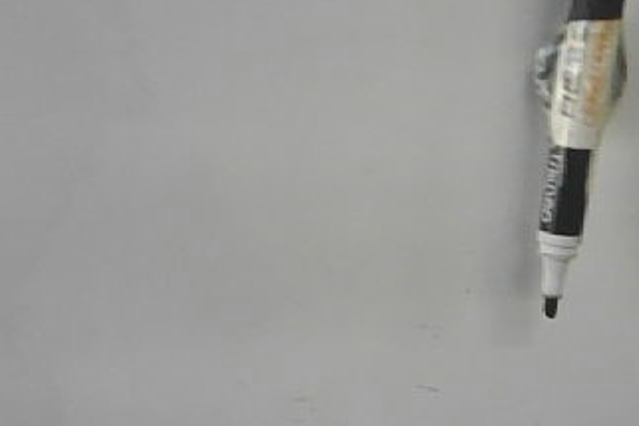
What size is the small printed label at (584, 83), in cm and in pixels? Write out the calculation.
True size ≈ 3.7 cm
Opposite edges: (577, 146), (592, 21)
Apparent size = √((592 − 577)² + (146 − 21)²) = 126 px
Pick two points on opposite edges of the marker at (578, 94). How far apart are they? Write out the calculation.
True size ≈ 1.9 cm
Opposite edges: (553, 91), (614, 99)
Apparent size = √((614 − 553)² + (99 − 91)²) = 62 px
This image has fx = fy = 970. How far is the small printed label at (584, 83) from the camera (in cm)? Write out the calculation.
Depth = focal length × true size / apparent size = 970 × 3.7 / 126 = 28.5 cm
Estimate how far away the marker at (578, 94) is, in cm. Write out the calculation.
Depth = focal length × true size / apparent size = 970 × 1.9 / 62 = 29.7 cm
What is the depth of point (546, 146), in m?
0.332
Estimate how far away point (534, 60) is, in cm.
32.3
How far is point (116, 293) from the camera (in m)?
0.351
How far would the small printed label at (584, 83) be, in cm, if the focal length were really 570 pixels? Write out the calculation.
Depth = focal length × true size / apparent size = 570 × 3.7 / 126 = 16.7 cm
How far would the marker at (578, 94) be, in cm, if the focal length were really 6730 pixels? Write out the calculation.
Depth = focal length × true size / apparent size = 6730 × 1.9 / 62 = 206.2 cm
